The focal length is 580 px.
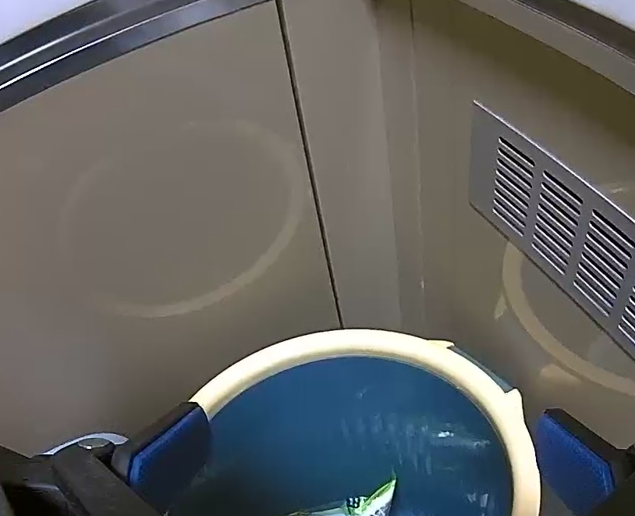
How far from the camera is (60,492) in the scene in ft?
0.260

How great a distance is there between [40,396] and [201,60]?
30.5 centimetres

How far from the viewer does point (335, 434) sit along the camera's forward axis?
54.9 centimetres

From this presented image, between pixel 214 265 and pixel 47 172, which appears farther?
pixel 214 265

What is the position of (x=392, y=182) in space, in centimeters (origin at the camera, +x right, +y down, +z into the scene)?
(6.4, -6.6, 49.8)

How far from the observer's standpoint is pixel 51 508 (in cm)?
8.0

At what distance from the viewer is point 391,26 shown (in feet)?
1.243

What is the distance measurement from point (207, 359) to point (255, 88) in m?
0.254

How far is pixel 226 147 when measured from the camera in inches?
15.90

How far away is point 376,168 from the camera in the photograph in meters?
0.486

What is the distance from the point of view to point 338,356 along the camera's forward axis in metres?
0.487

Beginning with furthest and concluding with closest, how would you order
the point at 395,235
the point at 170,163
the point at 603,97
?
the point at 395,235, the point at 170,163, the point at 603,97

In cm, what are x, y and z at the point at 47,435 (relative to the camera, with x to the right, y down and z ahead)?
(-25.1, 15.9, 47.9)

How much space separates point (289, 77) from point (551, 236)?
8.12 inches

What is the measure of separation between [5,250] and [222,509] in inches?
12.05

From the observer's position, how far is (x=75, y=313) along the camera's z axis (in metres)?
0.420

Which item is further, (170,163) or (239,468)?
(239,468)
